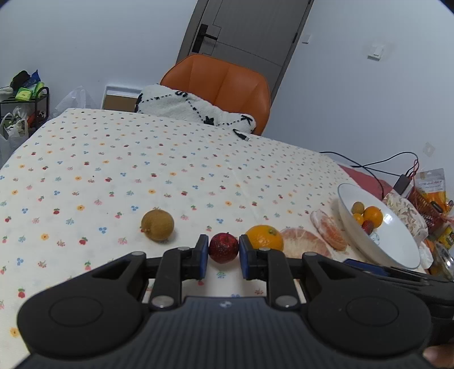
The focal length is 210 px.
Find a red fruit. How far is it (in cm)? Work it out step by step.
Position in the image: (223, 250)
Edges: (223, 232), (223, 263)
Apparent size = 263 - 232 = 31 px
True size: about 2.3 cm
Depth = focal length * true size / apparent size = 210 * 2.3 / 31 = 15.6 cm
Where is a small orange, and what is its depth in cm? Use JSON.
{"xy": [372, 214], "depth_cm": 29.5}
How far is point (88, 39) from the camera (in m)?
0.966
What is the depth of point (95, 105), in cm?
119.5
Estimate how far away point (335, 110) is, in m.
1.093
